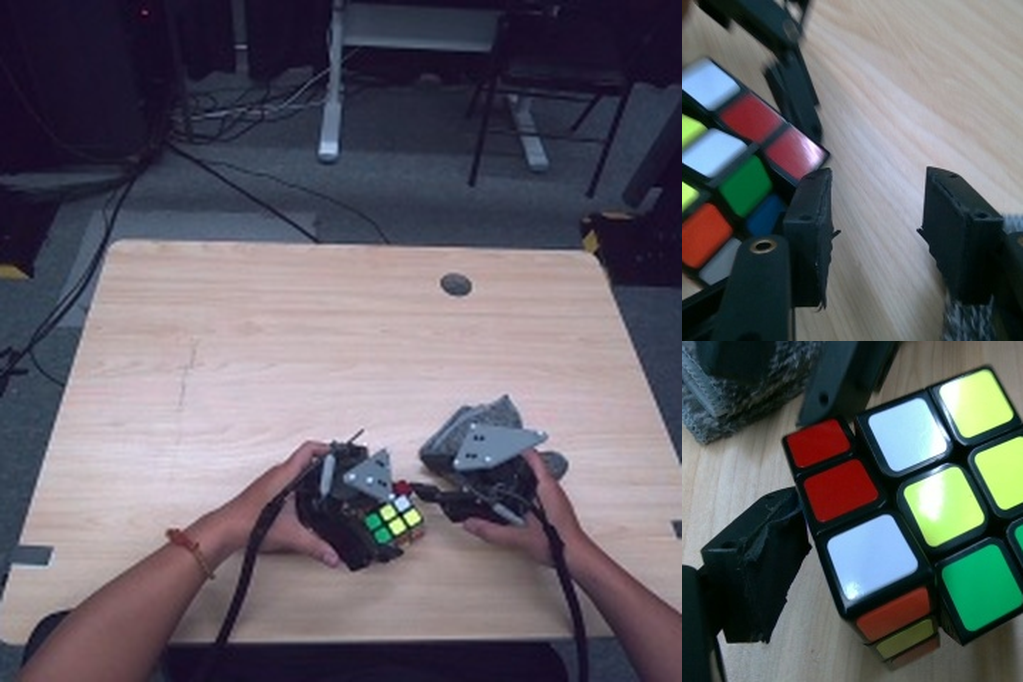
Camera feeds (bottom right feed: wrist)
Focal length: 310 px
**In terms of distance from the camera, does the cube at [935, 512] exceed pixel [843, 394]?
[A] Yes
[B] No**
[B] No

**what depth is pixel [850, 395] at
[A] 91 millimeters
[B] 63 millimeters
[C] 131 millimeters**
[A] 91 millimeters

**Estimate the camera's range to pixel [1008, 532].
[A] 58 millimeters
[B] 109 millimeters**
[A] 58 millimeters

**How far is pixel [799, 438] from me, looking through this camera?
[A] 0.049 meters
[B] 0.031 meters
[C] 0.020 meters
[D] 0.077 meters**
[D] 0.077 meters

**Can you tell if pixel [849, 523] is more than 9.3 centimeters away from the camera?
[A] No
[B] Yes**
[A] No

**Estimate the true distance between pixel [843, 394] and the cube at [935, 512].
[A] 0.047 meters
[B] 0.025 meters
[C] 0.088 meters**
[A] 0.047 meters

